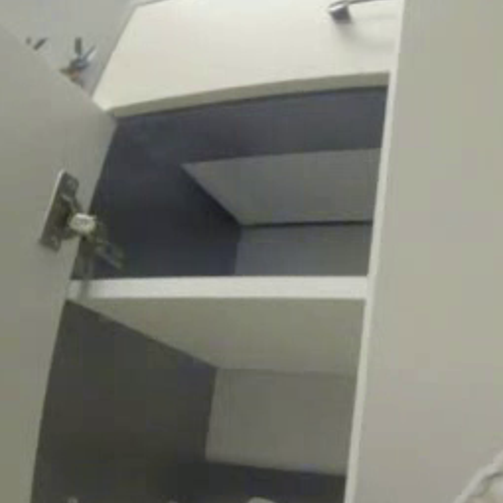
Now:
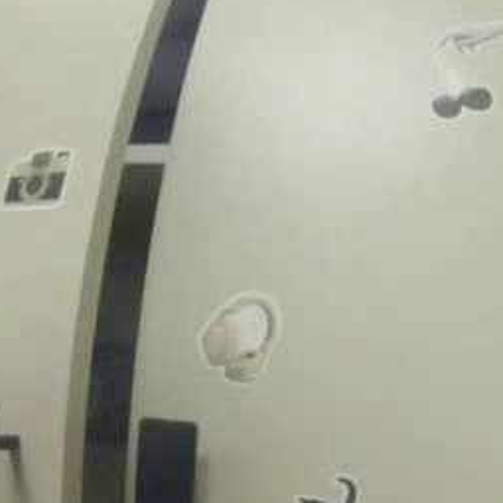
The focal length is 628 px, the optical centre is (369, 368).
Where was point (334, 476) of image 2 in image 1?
out of view
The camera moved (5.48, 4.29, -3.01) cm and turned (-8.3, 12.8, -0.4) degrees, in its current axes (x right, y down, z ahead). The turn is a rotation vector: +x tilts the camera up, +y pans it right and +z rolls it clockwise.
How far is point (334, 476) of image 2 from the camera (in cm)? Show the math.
Match in image 1: out of view, so can't triangulate
Estimated depth ≈ 31.5 cm
